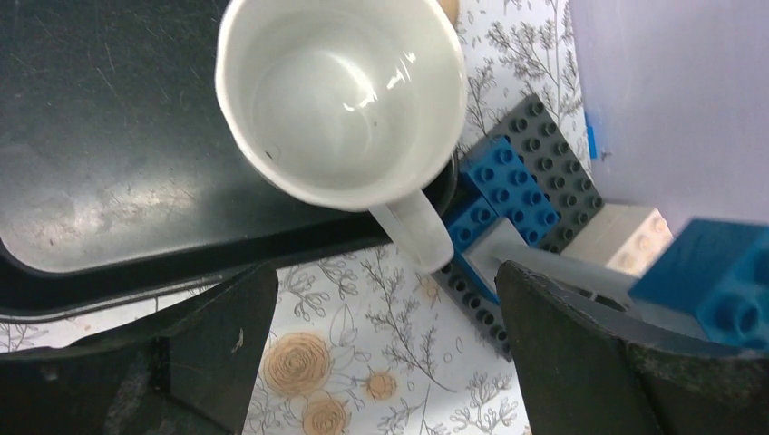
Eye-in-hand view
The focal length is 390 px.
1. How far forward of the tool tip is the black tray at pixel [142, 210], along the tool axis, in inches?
Around 1.9in to go.
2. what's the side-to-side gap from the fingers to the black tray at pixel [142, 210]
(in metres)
Probably 0.122m to the left.
